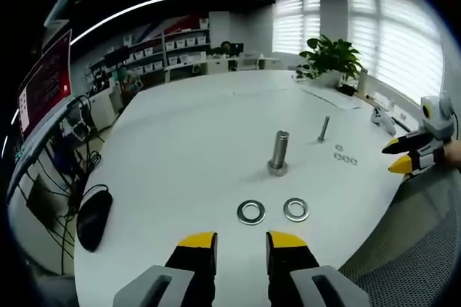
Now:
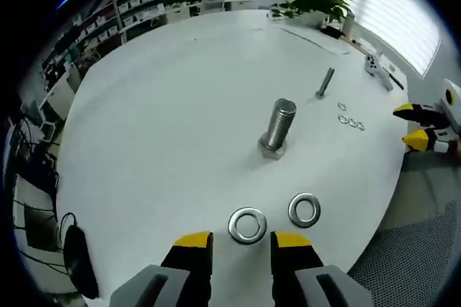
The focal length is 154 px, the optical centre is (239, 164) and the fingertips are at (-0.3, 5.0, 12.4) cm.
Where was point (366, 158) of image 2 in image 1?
[356, 183]
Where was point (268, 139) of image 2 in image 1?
[274, 160]
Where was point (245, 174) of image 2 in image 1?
[252, 184]
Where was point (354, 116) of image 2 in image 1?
[349, 154]
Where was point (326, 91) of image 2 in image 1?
[325, 136]
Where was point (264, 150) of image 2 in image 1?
[270, 169]
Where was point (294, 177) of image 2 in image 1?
[290, 188]
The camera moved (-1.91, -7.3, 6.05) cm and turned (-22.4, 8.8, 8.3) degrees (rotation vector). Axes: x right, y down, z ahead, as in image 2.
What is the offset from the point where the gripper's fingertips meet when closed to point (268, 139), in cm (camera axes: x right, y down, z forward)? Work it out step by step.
In image 1: (274, 160)
Lens distortion: small
Without the rotation = (274, 160) rotated by (22.4, -8.8, -8.3) degrees = (246, 93)
Shift in y = 93 − 139 = -46 px
Pixels from centre = 93 − 164 = -71 px
Depth = (focal length × move down − pixels from centre × move ahead) ÷ shift = (154 × (-7.3) − (-71) × 6.05) ÷ (-46) = (-1124.2 − (-429.55)) ÷ (-46) = -694.65 ÷ (-46) = 15.1 cm
Right of the camera ≈ 3.0 cm
Down from the camera ≈ -2.5 cm
From the fingertips = (right, down, depth) − fingertips = (3.0, -2.5, 15.1) − (-0.3, 5.0, 12.4) = (3.3, -7.5, 2.7) cm
Between the fingers? no
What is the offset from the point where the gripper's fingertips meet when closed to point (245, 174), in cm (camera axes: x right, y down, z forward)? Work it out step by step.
In image 1: (252, 184)
Lens distortion: small
Without the rotation = (252, 184) rotated by (22.4, -8.8, -8.3) degrees = (226, 122)
Shift in y = 122 − 174 = -52 px
Pixels from centre = 122 − 164 = -42 px
Depth = (focal length × move down − pixels from centre × move ahead) ÷ shift = (154 × (-7.3) − (-42) × 6.05) ÷ (-52) = (-1124.2 − (-254.1)) ÷ (-52) = -870.1 ÷ (-52) = 16.7 cm
Right of the camera = (x − centre x) × depth ÷ focal length = (245 − 239) × 16.7 ÷ 154 = 0.7 cm
Down from the camera = (y − centre y) × depth ÷ focal length = (174 − 164) × 16.7 ÷ 154 = 1.1 cm
From the fingertips = (right, down, depth) − fingertips = (0.7, 1.1, 16.7) − (-0.3, 5.0, 12.4) = (1.0, -3.9, 4.3) cm
Between the fingers? no
